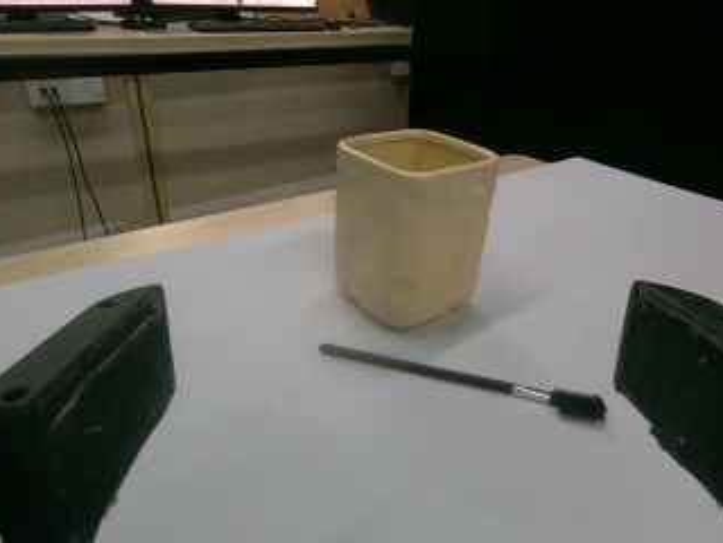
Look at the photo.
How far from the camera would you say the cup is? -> 26.4 cm.
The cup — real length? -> 13.8 cm.
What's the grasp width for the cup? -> 9.5 cm.
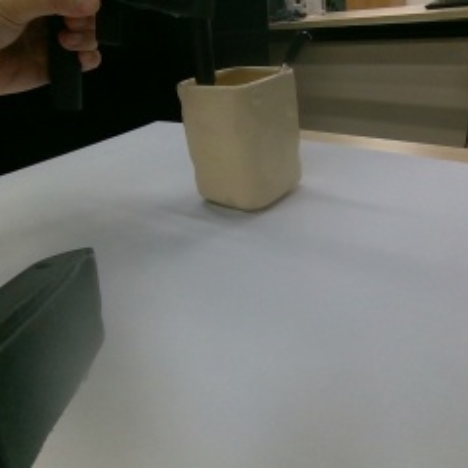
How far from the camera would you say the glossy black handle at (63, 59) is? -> 32.4 cm.
